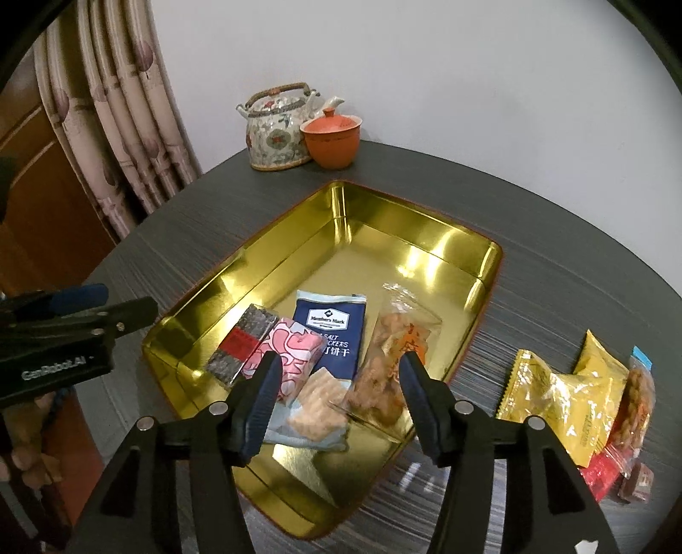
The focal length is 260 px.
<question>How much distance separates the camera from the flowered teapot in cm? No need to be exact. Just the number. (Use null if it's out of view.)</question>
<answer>32</answer>
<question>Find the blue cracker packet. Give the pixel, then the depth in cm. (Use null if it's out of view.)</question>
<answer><333, 333>, 18cm</answer>
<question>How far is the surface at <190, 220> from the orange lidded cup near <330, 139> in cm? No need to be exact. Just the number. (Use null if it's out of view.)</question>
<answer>22</answer>
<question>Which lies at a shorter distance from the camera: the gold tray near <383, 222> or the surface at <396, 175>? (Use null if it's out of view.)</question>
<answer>gold tray near <383, 222></answer>
